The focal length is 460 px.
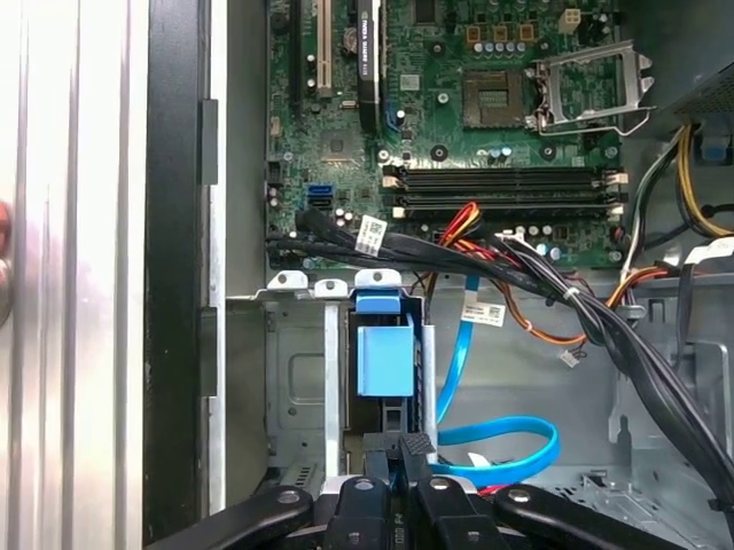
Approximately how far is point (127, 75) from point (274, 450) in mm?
304

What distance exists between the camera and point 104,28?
0.348 meters

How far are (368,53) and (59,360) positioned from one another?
309 mm

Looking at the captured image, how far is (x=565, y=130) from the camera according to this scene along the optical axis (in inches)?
12.27

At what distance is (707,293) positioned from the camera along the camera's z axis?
0.749 ft

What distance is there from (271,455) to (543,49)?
34.4 centimetres

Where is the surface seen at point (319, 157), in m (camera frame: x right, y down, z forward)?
(-0.031, -0.086, 0.318)

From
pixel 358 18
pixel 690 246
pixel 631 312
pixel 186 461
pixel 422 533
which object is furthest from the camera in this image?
pixel 690 246

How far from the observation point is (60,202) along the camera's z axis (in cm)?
34.2

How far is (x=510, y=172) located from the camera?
308 millimetres

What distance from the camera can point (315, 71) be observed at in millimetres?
313

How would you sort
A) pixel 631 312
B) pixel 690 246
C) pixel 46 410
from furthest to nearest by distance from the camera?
pixel 46 410 > pixel 690 246 > pixel 631 312

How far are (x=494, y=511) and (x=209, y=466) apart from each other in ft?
0.333

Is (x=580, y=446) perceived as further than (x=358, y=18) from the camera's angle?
Yes

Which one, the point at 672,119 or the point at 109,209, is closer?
the point at 672,119

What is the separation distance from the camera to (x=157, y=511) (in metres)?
0.154

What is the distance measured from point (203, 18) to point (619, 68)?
27.1cm

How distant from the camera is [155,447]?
0.510 feet

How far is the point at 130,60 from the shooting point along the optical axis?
0.347m

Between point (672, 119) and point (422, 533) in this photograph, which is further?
point (672, 119)

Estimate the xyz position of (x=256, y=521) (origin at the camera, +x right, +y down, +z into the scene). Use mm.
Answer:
(-23, 51, 95)

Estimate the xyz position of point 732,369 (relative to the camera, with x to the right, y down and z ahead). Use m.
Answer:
(0.176, 0.043, 0.215)

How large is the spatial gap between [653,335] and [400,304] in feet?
0.580
